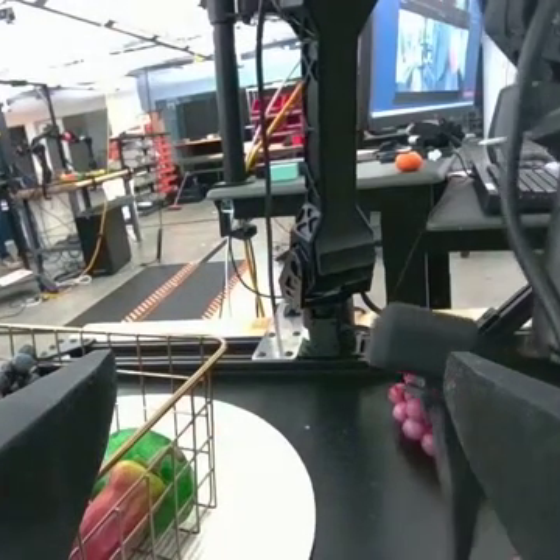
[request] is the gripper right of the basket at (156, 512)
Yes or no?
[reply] Yes
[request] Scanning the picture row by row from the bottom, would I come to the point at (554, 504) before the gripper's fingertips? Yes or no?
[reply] Yes
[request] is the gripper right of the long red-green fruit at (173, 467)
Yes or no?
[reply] Yes
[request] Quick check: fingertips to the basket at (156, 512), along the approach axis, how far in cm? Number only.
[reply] 14.7
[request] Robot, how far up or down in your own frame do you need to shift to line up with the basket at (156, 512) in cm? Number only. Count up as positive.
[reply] -18.3
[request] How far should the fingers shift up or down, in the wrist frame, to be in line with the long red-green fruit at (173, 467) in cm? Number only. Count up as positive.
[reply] -16.3
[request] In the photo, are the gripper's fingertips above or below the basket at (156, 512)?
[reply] Above
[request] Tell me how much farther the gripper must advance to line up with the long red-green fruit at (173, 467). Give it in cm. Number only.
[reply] 16.5
